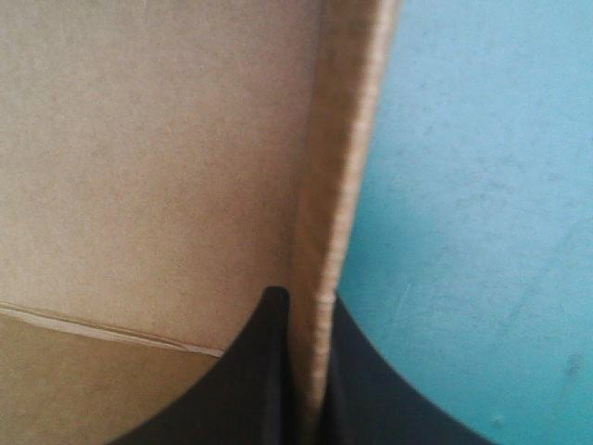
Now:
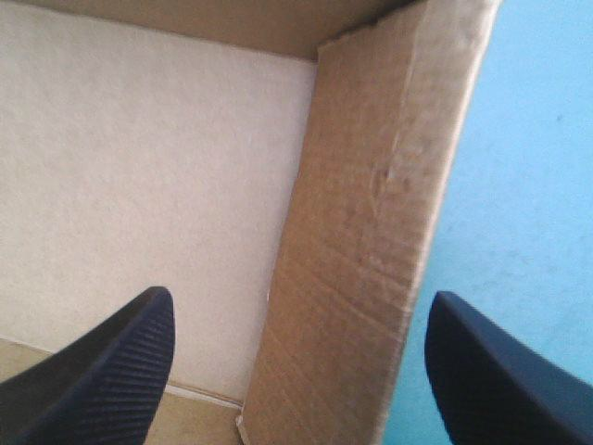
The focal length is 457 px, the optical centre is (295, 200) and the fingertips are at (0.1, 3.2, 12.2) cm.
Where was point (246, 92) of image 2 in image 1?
out of view
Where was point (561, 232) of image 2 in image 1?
[569, 130]
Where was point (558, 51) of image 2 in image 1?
out of view
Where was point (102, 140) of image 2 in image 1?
out of view
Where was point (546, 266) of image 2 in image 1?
[547, 174]
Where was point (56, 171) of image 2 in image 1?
out of view
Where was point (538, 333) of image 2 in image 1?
[535, 255]
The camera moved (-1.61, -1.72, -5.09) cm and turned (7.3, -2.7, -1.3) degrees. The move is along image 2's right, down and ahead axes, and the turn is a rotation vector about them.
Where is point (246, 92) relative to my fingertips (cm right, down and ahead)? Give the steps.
Same point in image 1: out of view, so can't triangulate
Estimated depth ≈ 23.3 cm
Right of the camera = (x - centre x) × depth / focal length = (246 - 295) × 23.3 / 457 = -2.5 cm
Down from the camera = (y - centre y) × depth / focal length = (92 - 200) × 23.3 / 457 = -5.5 cm
From the fingertips = (right, down, depth) - fingertips = (-2.5, -5.5, 23.3) - (0.1, 3.2, 12.2) = (-2.6, -8.7, 11.1) cm
If I closed now, would that point be between the fingertips? no
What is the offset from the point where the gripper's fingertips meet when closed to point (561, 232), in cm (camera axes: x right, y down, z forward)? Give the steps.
Same point in image 1: (569, 130)
Lens distortion: small
Without the rotation = (569, 130) rotated by (-7.3, 2.7, 1.3) degrees = (597, 194)
Shift in y = 194 - 232 = -38 px
Pixels from centre = 194 - 200 = -6 px
Depth = (focal length × move down - pixels from centre × move ahead) / shift = (457 × (-1.72) - (-6) × (-5.09)) / (-38) = (-786.04 - 30.54) / (-38) = -816.58 / (-38) = 21.5 cm
Right of the camera ≈ 12.3 cm
Down from the camera ≈ 1.5 cm
From the fingertips = (right, down, depth) - fingertips = (12.3, 1.5, 21.5) - (0.1, 3.2, 12.2) = (12.2, -1.7, 9.3) cm
If I closed now, would that point be between the fingertips? no
